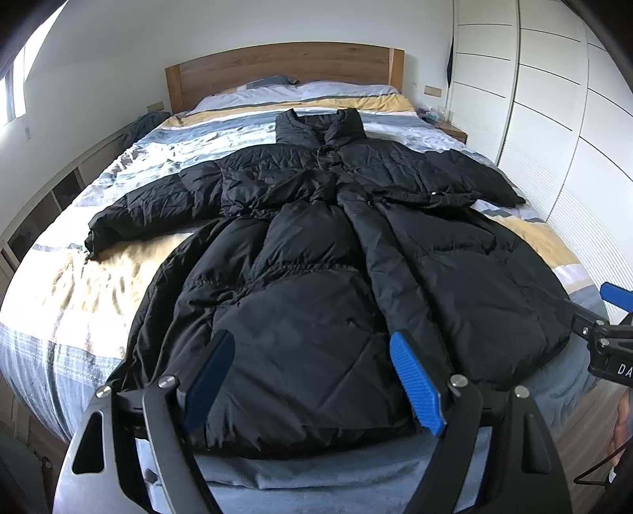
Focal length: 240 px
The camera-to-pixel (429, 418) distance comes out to 2.4 inches.
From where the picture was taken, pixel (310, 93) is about 50.6 inches away.
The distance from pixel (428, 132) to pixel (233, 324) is 46.2 inches.
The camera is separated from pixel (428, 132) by 36.9 inches.
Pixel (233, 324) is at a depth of 8.9 inches.
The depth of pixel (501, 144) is 44.4 inches.
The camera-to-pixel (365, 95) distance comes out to 50.6 inches.
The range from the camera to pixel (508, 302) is 8.8 inches.
